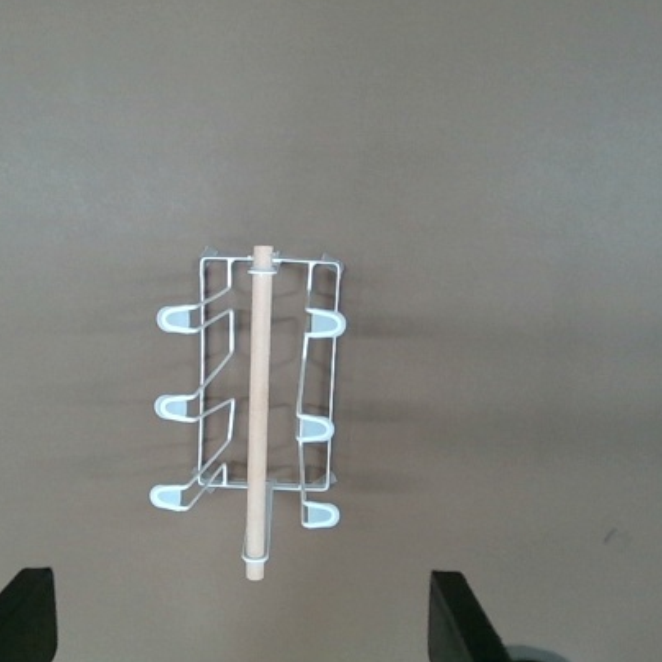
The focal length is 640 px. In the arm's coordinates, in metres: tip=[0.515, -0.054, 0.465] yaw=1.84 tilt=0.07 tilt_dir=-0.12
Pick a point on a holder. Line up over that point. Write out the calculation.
Holder: pixel (258, 399)
Spot straight below the gripper: (284, 359)
Error right in the image: about -0.016 m
Error up in the image: about -0.004 m
Image right, in the arm's axes = (cos(yaw), sin(yaw)) = (cos(1.84), sin(1.84)) = (-0.266, 0.964)
Image up, in the arm's axes = (-sin(yaw), cos(yaw)) = (-0.964, -0.266)
Move = error right * image right + error up * image up = -0.016 * (-0.266, 0.964) + (-0.004) * (-0.964, -0.266) = (0.008, -0.014) m
New position = tip + move = (0.515, -0.054) + (0.008, -0.014) = (0.523, -0.068) m
Distance to move = sqrt(0.008^2 + (-0.014)^2) = 0.016 m
Lined up before moving (within 0.02 m)? 0.016 < 0.02, so yes
